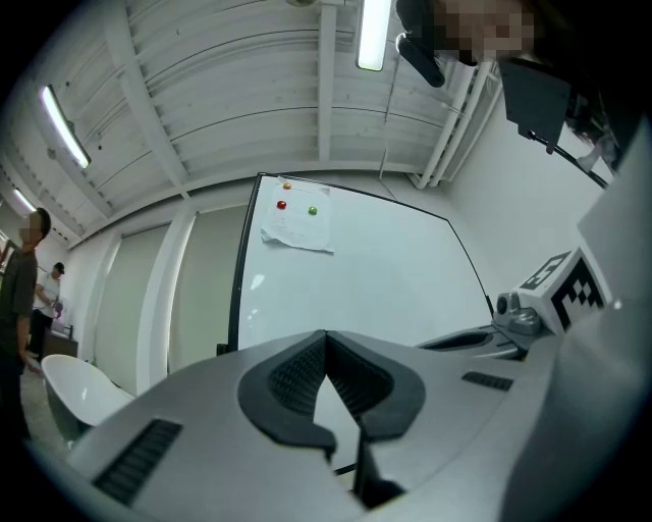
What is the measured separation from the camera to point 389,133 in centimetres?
137.0

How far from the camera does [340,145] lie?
58.48 inches

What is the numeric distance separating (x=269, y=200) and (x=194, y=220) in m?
1.759

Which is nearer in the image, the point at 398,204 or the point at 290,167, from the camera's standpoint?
the point at 398,204

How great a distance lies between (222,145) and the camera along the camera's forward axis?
1244 millimetres

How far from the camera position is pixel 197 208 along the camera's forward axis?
152.1cm

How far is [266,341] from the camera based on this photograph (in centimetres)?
28.7

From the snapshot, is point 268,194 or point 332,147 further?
point 332,147

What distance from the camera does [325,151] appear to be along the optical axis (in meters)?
1.370

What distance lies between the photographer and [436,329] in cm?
42.0

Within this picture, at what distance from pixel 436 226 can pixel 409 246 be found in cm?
40.8

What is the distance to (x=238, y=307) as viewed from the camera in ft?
0.982

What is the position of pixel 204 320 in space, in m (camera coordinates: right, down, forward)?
(-1.021, 0.520, 1.039)

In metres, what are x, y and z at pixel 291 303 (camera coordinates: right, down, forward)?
(-0.079, 0.103, 0.343)

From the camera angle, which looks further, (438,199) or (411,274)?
(438,199)

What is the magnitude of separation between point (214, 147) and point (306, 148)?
1026mm

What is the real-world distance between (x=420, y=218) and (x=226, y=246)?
1644 mm
